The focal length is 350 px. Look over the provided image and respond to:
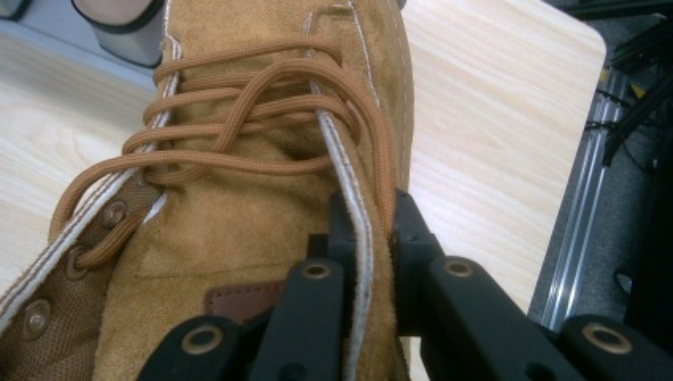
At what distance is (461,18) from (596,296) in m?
1.038

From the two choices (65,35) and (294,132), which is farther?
(65,35)

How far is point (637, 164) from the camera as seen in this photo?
1.060 metres

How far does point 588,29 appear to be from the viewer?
359 mm

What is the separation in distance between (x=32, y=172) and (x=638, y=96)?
4.683 feet

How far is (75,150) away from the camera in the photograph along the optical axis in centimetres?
29.2

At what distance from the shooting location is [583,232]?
103.0cm

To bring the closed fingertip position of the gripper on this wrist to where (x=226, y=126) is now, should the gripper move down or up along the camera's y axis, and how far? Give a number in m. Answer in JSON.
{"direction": "up", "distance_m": 0.030}

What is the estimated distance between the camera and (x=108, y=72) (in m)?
0.305

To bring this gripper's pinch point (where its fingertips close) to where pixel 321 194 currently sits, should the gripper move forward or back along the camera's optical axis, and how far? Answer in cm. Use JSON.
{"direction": "forward", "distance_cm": 2.3}

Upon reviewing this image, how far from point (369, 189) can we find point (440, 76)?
0.283 m

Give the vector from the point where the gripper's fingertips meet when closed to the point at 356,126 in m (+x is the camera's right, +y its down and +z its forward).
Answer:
(-0.002, -0.028, 0.003)

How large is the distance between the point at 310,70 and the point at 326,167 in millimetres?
35

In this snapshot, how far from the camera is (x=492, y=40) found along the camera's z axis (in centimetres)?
34.6

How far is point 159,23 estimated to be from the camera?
0.257 m

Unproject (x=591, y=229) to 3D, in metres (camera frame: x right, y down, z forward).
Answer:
(0.771, 0.118, 1.033)

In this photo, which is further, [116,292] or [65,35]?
[65,35]

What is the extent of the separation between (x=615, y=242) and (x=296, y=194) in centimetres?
124.8

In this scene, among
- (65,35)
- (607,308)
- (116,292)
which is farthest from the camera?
(607,308)

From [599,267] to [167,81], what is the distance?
124.9 centimetres

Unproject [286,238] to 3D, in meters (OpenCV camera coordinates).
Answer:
(-0.019, 0.018, 0.132)

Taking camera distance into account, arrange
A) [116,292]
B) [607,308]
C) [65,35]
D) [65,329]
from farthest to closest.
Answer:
[607,308]
[65,35]
[116,292]
[65,329]

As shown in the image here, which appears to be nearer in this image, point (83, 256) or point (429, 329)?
point (429, 329)

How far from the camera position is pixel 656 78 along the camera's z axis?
1006mm

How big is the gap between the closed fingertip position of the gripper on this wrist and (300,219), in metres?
0.031

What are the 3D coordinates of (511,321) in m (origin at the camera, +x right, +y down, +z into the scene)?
(0.030, 0.022, 0.058)

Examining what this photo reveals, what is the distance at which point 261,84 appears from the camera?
123mm
